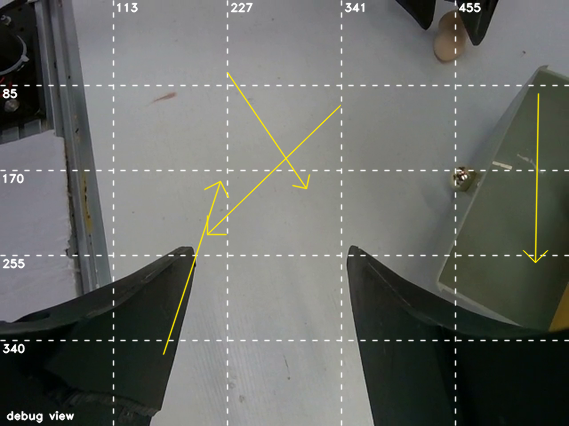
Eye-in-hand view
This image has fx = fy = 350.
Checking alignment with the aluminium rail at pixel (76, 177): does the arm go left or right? Left, that's it.
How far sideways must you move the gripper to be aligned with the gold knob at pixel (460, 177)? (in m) Around 0.160 m right.
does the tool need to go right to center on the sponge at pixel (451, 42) yes
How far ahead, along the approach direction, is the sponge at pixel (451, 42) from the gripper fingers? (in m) Close to 0.323 m.
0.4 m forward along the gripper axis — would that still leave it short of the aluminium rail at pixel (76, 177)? no
